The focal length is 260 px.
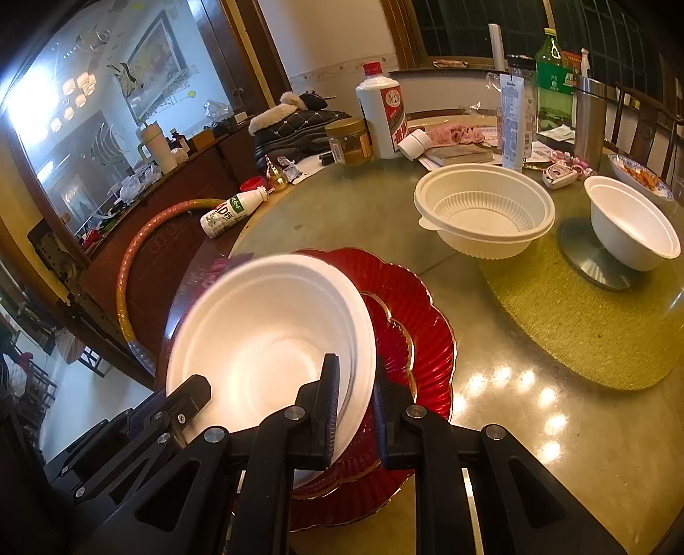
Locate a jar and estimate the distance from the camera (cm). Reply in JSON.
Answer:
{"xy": [348, 141], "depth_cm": 39.6}

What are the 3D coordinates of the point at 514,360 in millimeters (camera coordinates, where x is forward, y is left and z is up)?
(188, -142, -58)

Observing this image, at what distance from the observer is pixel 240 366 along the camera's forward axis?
15.9 centimetres

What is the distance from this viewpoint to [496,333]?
0.687 feet

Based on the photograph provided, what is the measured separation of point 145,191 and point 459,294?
3.966ft

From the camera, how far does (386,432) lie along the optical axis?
0.07 m

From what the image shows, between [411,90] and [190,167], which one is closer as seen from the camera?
[190,167]

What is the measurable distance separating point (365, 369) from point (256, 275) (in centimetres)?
9.4

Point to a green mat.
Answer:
(576,325)

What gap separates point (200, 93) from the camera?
0.94 meters

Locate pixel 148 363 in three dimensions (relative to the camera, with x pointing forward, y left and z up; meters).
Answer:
(0.765, 0.765, -0.268)

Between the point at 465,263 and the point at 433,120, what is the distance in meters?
0.62

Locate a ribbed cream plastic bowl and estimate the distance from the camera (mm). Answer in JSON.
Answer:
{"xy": [484, 211], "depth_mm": 272}

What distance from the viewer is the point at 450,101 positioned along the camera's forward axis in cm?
115.9

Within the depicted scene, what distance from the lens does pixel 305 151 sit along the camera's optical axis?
56.4cm

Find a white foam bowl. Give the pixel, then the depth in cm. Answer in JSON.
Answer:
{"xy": [265, 337], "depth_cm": 16.6}

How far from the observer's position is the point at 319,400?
0.284 ft

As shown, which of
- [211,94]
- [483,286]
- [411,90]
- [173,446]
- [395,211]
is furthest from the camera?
[411,90]

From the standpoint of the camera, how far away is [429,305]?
15.8cm

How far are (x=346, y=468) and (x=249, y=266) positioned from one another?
0.13 metres

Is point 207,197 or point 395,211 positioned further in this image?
point 207,197

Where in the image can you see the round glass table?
(342, 205)
